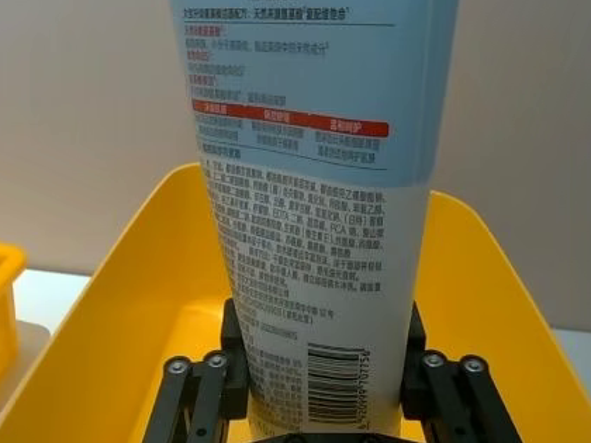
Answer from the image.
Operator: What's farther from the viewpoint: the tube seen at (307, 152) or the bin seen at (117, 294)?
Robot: The bin.
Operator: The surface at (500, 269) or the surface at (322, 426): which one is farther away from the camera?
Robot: The surface at (500, 269).
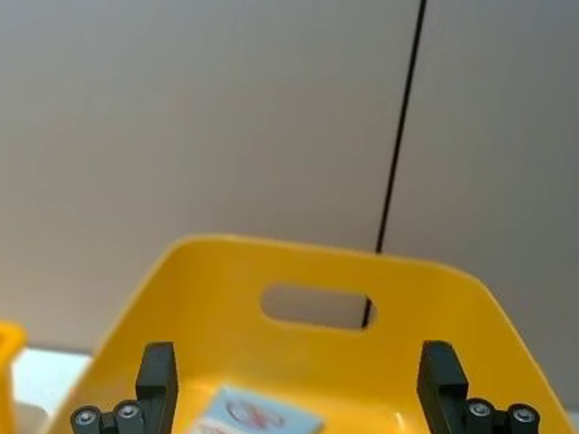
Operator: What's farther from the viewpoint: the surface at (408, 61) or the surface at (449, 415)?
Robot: The surface at (408, 61).
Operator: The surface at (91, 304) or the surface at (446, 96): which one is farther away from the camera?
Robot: The surface at (91, 304).
